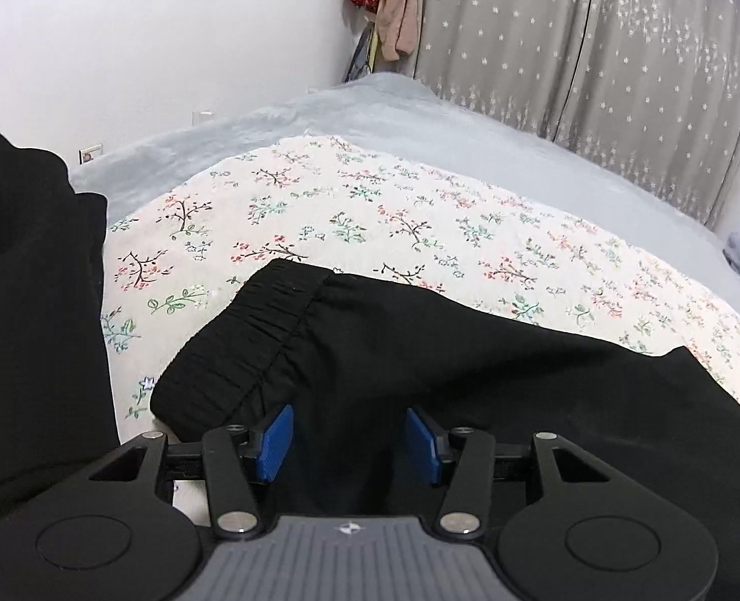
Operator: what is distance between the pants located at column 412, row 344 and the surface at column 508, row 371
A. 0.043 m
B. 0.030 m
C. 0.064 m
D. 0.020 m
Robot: C
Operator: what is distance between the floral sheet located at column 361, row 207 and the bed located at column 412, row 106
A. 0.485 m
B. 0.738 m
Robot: B
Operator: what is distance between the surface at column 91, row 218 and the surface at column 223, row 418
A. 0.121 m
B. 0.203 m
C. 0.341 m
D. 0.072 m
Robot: B
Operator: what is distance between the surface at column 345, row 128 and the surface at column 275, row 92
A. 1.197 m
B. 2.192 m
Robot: A
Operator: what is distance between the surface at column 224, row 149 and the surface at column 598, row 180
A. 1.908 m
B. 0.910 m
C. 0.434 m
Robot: B
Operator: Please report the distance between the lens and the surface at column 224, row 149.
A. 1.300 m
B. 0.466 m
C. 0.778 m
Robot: B
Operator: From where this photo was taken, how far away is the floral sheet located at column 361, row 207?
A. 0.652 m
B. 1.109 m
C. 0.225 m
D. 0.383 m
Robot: D
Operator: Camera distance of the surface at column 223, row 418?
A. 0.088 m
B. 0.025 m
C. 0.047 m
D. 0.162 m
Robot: D
